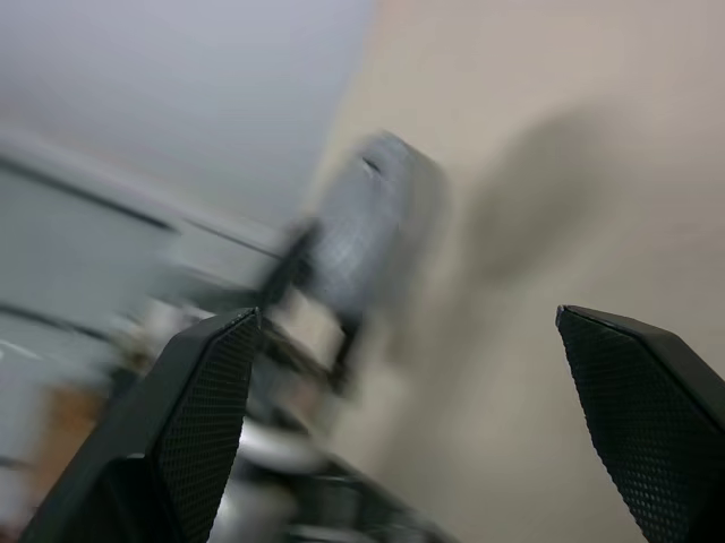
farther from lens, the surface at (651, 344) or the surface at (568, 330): surface at (568, 330)
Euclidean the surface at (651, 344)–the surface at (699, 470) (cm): 1.9
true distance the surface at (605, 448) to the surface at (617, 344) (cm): 2.1
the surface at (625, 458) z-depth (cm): 7.7
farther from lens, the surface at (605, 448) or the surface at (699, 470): surface at (605, 448)
